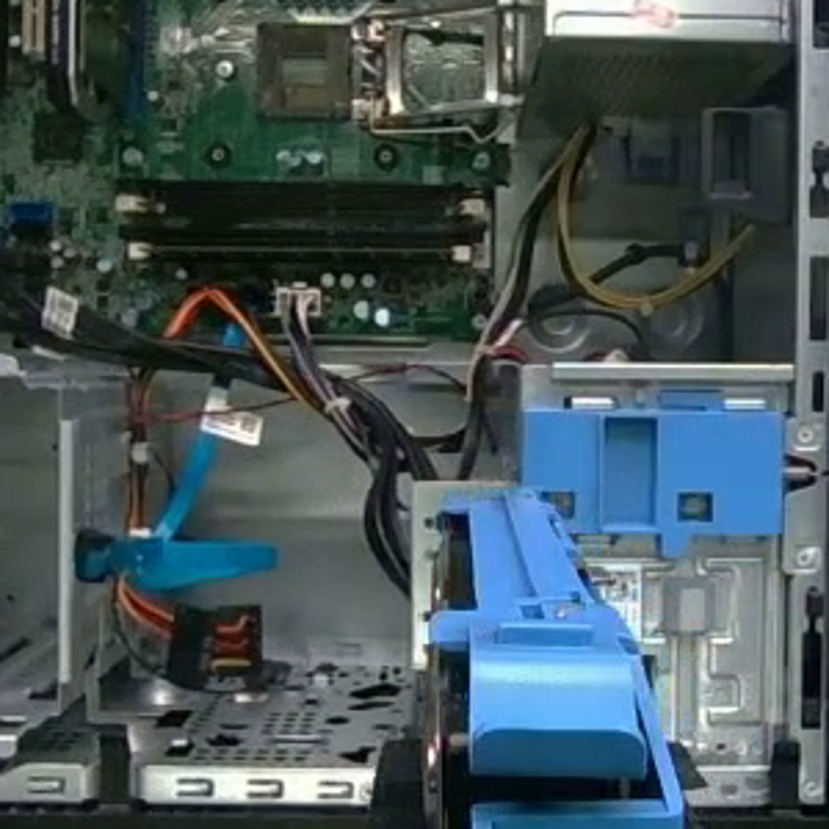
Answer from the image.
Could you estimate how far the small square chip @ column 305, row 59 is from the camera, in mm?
489 mm

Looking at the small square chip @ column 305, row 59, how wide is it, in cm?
4.1 cm

